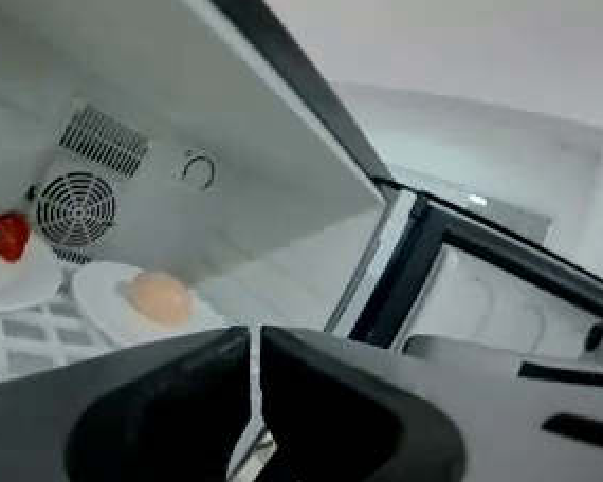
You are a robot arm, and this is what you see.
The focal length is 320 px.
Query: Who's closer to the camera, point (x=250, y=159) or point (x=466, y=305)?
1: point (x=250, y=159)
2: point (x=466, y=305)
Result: 2
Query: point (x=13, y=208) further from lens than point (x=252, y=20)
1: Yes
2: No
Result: 1
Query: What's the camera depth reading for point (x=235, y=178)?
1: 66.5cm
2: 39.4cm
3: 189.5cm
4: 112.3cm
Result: 2
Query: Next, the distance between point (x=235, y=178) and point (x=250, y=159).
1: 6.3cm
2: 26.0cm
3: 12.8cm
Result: 1
